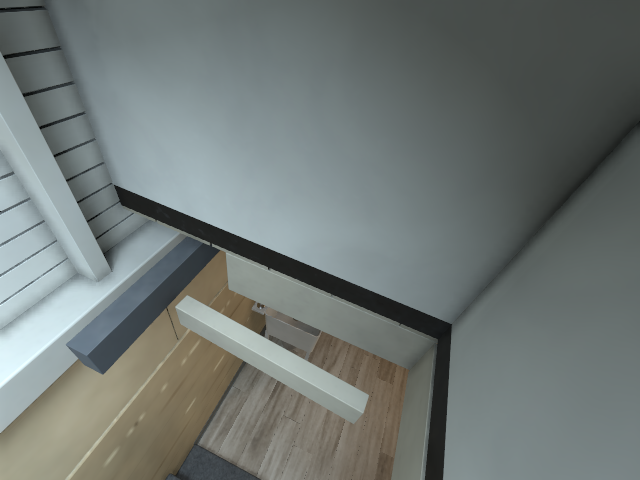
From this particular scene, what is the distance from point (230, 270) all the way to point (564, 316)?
0.85 m

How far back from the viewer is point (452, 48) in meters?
0.41

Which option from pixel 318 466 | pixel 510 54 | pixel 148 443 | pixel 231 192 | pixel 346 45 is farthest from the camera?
pixel 318 466

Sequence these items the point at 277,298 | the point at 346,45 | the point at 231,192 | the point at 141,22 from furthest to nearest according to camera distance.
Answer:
the point at 277,298 → the point at 231,192 → the point at 141,22 → the point at 346,45

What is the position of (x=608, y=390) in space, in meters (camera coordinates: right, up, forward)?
(0.284, -0.148, 0.293)

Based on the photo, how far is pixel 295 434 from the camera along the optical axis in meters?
2.59

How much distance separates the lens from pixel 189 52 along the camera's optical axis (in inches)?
22.02

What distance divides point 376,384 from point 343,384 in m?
2.53

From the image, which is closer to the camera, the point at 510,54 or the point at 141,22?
the point at 510,54

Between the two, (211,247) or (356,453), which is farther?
(356,453)

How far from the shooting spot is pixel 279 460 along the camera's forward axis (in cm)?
244.2

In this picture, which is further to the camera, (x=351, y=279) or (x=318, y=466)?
(x=318, y=466)

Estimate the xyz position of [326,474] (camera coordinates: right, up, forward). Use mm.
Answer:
(53, -1915, 2428)

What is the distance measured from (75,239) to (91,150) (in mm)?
245

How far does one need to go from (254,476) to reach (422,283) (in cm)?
240.0

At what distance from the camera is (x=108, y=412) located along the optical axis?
1174 mm

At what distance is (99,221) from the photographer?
3.007ft

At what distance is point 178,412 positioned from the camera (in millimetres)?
1825

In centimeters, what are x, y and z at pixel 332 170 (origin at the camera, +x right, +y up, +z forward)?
(2.5, 14.1, 60.4)

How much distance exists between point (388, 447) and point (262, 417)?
1149 millimetres

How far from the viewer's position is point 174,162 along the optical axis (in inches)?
29.81

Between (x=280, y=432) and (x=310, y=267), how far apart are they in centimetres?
240.0

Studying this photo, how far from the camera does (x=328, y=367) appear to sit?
10.017 feet
